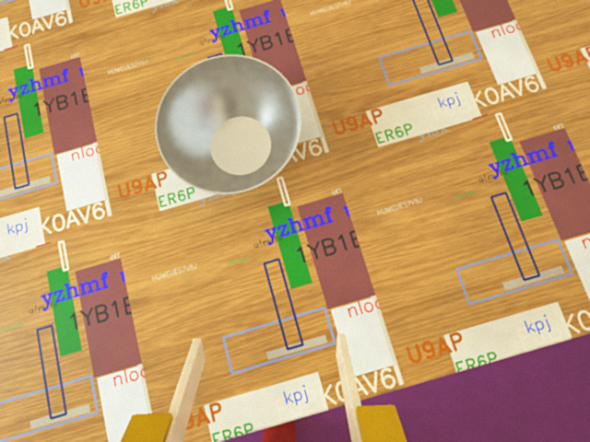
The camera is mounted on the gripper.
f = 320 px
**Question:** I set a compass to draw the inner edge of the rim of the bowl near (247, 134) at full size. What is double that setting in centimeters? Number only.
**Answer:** 10

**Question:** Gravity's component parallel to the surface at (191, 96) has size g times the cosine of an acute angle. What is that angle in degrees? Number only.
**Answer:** 27

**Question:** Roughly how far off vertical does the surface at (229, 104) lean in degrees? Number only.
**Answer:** 41

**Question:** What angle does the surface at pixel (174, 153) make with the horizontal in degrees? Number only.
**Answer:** 66

